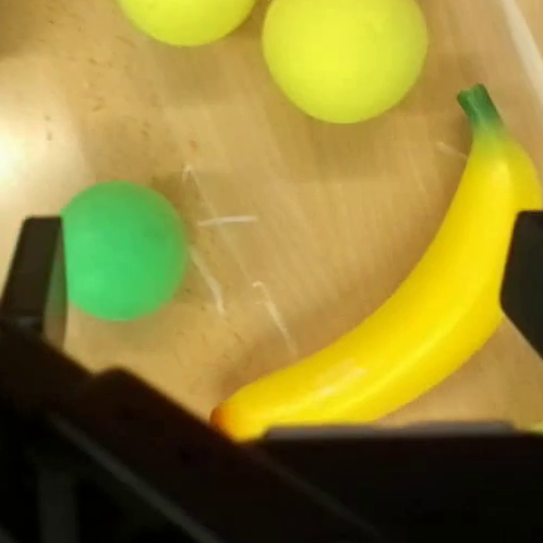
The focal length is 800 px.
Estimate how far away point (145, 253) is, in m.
0.319
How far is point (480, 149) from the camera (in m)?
0.290
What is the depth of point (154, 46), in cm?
36.7
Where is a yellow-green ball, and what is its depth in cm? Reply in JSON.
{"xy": [346, 24], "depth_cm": 26.5}
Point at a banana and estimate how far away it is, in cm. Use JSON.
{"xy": [419, 337], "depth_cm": 29.7}
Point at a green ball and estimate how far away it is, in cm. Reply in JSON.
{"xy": [123, 226], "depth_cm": 31.8}
